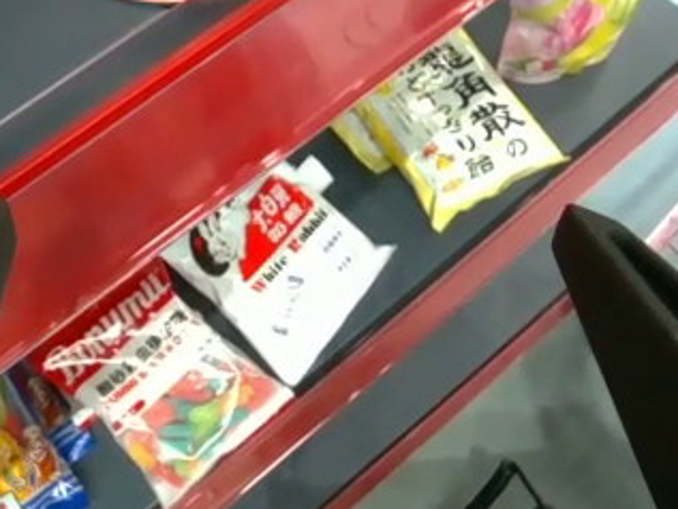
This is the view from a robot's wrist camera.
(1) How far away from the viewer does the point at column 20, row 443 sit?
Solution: The depth of the point at column 20, row 443 is 48.2 centimeters.
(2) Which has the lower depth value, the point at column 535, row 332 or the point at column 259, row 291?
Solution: Of the two, the point at column 535, row 332 and the point at column 259, row 291, the one nearest the camera is the point at column 259, row 291.
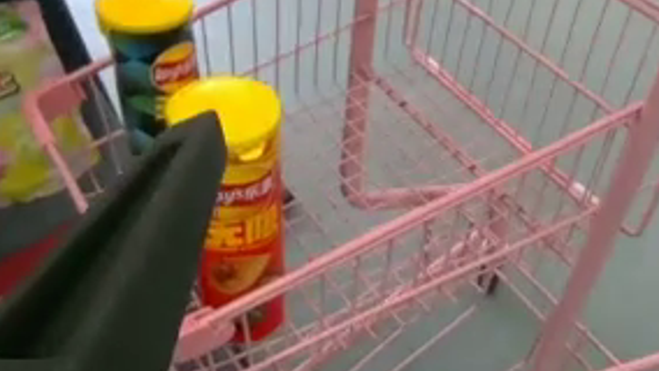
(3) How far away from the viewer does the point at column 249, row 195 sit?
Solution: The depth of the point at column 249, row 195 is 50.0 centimeters.
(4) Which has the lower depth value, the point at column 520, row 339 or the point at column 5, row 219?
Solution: Of the two, the point at column 520, row 339 and the point at column 5, row 219, the one nearest the camera is the point at column 5, row 219.
